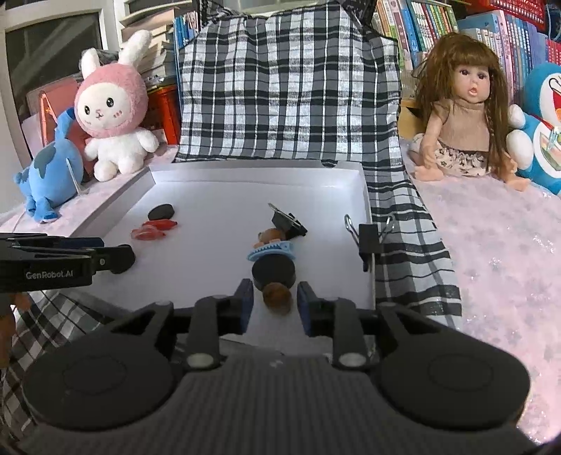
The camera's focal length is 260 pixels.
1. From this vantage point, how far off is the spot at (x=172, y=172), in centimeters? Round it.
Around 35 centimeters
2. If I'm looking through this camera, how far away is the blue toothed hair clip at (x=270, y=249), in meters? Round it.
Around 0.21 meters
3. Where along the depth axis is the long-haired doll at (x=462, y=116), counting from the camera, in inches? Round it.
Around 11 inches
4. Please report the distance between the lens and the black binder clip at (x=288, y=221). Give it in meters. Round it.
Around 0.24 meters
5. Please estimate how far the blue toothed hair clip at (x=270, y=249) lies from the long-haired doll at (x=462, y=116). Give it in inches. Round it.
Around 13 inches
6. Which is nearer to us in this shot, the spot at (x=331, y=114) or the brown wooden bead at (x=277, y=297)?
The brown wooden bead at (x=277, y=297)
